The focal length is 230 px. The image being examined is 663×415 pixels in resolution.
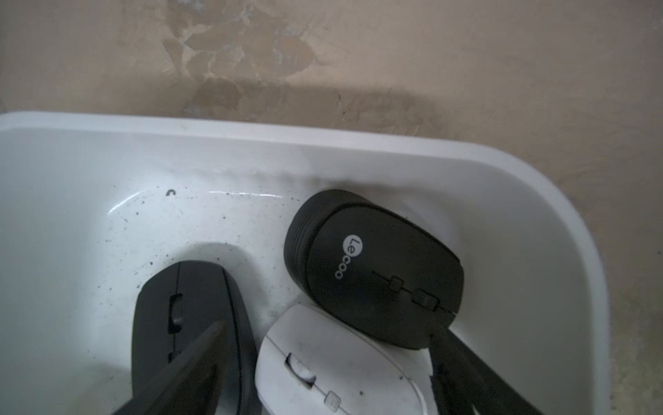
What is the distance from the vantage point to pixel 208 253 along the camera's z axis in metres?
0.145

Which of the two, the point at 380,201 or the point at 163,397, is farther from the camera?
the point at 380,201

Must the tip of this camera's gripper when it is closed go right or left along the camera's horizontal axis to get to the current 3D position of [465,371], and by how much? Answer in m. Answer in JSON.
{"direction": "right", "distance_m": 0.041}

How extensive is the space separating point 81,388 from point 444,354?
0.700 feet

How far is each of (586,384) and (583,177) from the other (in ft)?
0.410

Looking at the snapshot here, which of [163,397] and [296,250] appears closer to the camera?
[163,397]

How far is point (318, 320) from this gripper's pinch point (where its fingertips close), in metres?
0.030

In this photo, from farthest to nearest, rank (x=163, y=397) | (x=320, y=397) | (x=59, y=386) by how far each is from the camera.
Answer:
(x=59, y=386)
(x=320, y=397)
(x=163, y=397)

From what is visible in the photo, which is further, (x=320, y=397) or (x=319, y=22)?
(x=319, y=22)

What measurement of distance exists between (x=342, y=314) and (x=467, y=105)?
14.1cm

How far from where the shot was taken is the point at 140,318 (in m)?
0.120

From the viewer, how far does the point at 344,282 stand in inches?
4.48

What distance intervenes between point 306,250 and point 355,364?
2.28 inches

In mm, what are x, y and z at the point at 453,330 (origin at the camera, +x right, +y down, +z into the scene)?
(78, 72, 144)

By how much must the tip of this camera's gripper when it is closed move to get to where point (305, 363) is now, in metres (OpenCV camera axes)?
(-0.012, 0.023, 0.021)

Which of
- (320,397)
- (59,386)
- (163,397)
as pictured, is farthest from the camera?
(59,386)

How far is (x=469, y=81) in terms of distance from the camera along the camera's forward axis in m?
0.149

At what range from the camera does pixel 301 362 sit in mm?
117

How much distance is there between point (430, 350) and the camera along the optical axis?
3.76 inches

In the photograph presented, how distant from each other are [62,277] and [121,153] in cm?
8.2

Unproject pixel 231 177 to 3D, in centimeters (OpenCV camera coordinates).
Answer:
(-5.8, -1.6, 14.1)

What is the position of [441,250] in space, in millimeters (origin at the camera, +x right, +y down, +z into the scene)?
(61, 22, 125)

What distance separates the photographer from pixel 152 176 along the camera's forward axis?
0.474 ft

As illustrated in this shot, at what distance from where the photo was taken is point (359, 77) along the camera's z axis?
0.150m

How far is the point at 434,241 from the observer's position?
125 millimetres

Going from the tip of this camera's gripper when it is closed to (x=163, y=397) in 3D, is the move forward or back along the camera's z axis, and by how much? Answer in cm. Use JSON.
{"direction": "back", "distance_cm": 3.4}

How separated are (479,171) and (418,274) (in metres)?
0.056
